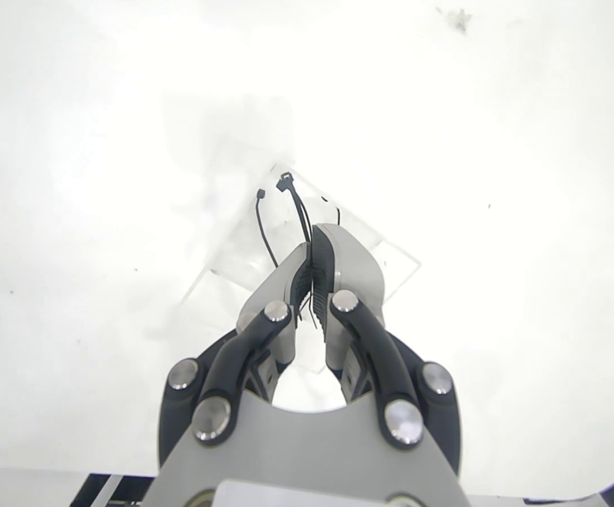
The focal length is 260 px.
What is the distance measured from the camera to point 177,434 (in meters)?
0.063

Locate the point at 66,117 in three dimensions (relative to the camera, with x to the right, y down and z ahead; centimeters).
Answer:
(-12.1, -6.9, 12.5)

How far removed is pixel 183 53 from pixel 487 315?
10.51 inches

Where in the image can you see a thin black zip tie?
[297, 203]

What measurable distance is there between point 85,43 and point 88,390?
0.232 metres

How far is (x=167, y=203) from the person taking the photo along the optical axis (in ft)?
0.484

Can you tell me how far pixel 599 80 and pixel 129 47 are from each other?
251 mm

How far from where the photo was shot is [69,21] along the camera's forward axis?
10.9 centimetres

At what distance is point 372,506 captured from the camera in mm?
48

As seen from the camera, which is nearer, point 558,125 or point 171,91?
point 171,91

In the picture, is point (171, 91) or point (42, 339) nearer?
point (171, 91)

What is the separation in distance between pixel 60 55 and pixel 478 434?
0.440m

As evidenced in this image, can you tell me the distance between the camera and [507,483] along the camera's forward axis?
326mm

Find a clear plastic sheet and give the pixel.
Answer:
(401, 260)

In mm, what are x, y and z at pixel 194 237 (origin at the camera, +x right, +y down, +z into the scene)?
(-70, -10, 158)

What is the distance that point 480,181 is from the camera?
0.156 m

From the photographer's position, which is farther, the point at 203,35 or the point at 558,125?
the point at 558,125

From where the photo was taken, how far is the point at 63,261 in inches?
6.22

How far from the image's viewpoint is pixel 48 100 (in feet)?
0.399
